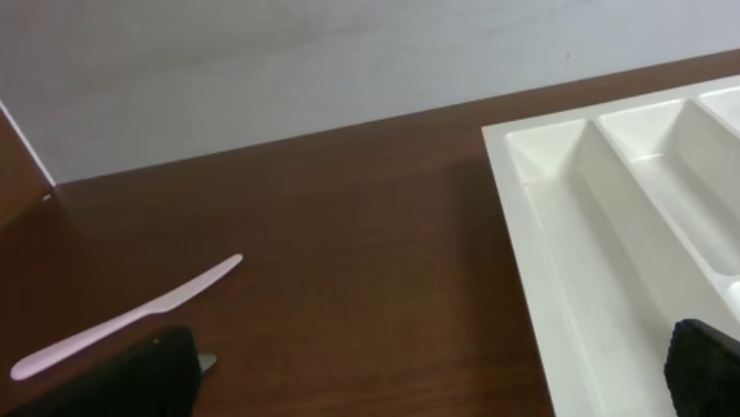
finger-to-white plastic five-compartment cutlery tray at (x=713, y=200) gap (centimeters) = 33.9
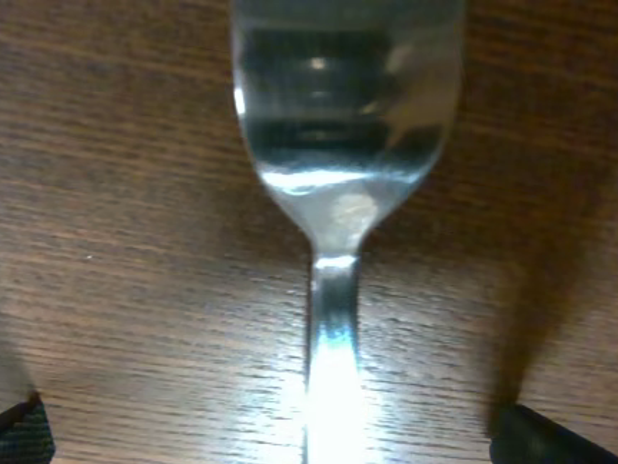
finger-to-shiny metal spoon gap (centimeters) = 7.0
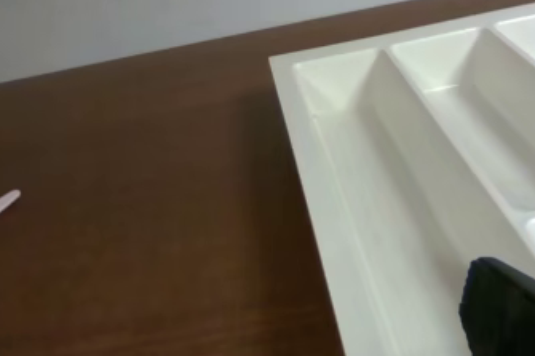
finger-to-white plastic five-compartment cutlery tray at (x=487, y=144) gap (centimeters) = 32.7
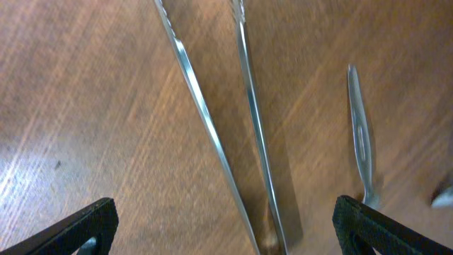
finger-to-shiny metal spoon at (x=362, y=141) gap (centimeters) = 12.0
